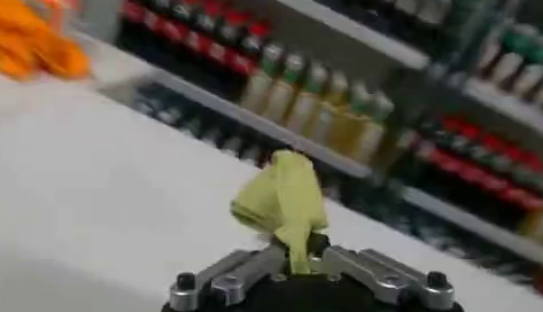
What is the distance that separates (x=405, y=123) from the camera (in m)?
1.043

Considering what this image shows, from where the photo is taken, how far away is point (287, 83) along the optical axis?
111.1 centimetres

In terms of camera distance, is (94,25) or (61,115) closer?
(61,115)

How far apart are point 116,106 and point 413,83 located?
83.9 centimetres

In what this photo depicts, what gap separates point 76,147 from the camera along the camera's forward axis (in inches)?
17.79

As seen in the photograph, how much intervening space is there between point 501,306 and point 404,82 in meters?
0.763

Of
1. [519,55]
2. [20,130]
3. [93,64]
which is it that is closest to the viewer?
[20,130]

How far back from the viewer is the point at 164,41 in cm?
110.0

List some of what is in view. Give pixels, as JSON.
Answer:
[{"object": "green T-shirt", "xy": [281, 201]}]

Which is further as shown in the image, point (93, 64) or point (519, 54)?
point (519, 54)

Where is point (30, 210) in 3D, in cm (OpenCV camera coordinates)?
(-21.3, 4.8, 33.6)

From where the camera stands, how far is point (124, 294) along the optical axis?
0.303m

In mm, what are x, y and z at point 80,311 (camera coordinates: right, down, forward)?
(-136, 111, 274)

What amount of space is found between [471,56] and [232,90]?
0.656 meters

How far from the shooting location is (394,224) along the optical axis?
1280mm

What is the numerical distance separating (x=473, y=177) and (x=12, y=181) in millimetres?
1165

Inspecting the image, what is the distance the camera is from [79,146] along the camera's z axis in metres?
0.458

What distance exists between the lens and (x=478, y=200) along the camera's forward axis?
1.180m
